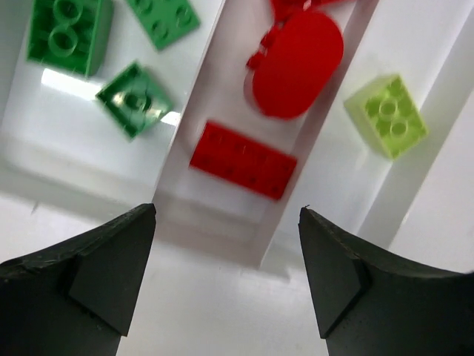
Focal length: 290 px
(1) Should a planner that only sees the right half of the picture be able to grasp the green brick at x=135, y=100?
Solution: No.
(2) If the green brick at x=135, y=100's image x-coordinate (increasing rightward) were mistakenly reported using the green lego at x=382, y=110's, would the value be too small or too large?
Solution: Too large.
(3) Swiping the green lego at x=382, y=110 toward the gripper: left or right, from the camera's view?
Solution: Left.
